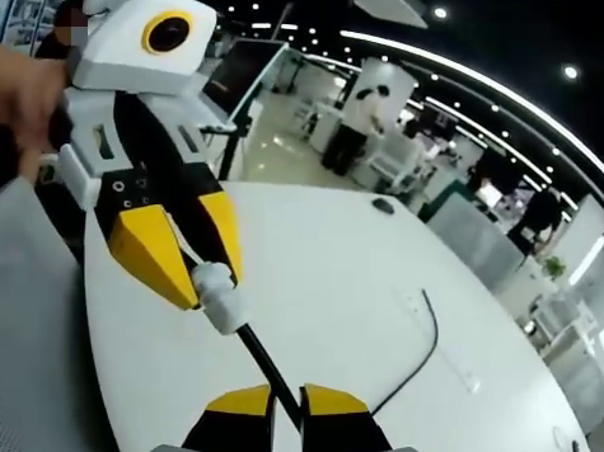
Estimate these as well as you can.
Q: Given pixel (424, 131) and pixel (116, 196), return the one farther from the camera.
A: pixel (424, 131)
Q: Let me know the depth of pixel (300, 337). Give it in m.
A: 0.380 m
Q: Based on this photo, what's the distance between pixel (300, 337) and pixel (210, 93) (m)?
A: 0.709 m
